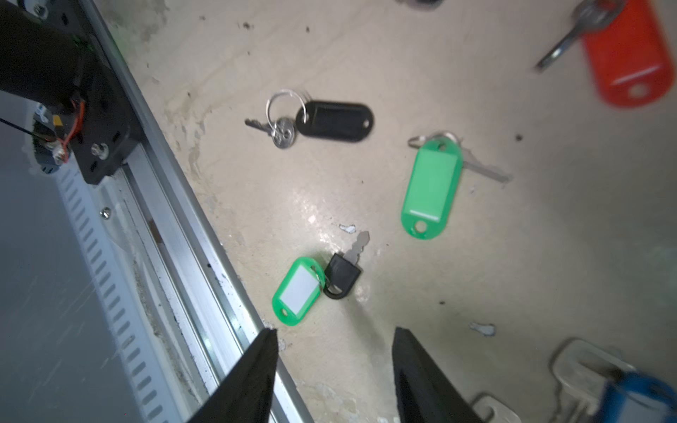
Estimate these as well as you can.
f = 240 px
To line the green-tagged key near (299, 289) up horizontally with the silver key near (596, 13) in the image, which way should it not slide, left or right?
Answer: Left
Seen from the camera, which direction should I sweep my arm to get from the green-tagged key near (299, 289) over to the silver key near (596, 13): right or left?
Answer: Right
